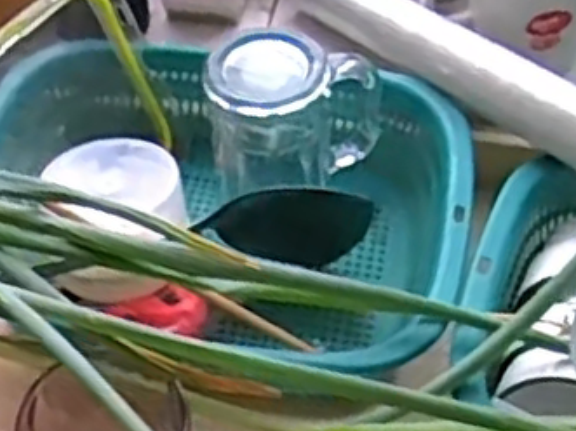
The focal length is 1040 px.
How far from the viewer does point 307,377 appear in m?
0.53

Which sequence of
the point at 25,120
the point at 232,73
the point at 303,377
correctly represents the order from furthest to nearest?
the point at 25,120, the point at 232,73, the point at 303,377

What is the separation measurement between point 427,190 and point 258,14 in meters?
0.21

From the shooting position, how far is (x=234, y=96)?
59.5 cm

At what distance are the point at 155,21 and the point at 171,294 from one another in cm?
24.3

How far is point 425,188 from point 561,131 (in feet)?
0.32

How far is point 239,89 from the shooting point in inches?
23.53

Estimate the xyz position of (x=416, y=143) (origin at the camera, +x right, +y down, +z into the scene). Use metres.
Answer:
(0.082, -0.046, 0.677)

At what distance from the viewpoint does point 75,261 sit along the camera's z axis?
1.925ft

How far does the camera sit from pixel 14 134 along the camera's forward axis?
0.71 meters

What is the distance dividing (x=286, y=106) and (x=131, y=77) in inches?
6.18

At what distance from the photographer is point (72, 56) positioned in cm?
70.3

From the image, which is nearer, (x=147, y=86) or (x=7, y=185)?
(x=7, y=185)

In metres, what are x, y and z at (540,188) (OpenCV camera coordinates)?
(0.146, -0.016, 0.620)

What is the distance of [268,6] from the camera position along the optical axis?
0.79m

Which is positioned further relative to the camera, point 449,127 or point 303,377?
point 449,127

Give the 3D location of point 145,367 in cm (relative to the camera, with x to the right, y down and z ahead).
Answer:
(-7.6, 8.2, 55.7)

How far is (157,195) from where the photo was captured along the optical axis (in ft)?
2.02

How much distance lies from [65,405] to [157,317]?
0.265ft

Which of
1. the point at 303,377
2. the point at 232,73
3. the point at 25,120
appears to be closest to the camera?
the point at 303,377

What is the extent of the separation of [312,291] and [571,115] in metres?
0.18

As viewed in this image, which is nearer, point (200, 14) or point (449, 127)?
point (449, 127)

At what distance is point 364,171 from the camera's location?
0.70m
